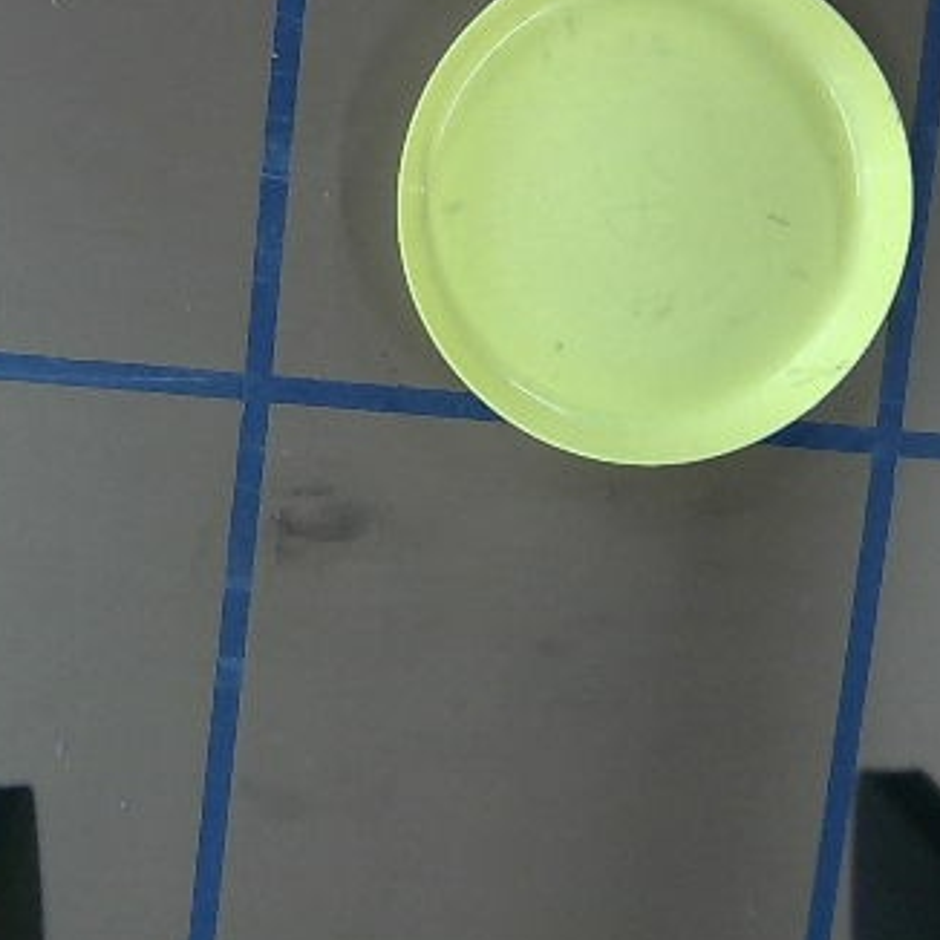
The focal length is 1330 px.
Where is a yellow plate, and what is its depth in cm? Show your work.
Position in the image: (653, 200)
Endpoints: (399, 203), (912, 203)
Size in pixels = 912 - 399 = 513 px
True size: about 18.4 cm
Depth = focal length * true size / size in pixels = 1330 * 18.4 / 513 = 47.7 cm
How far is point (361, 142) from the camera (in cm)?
47.9
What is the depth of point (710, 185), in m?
0.483
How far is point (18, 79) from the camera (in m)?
0.470
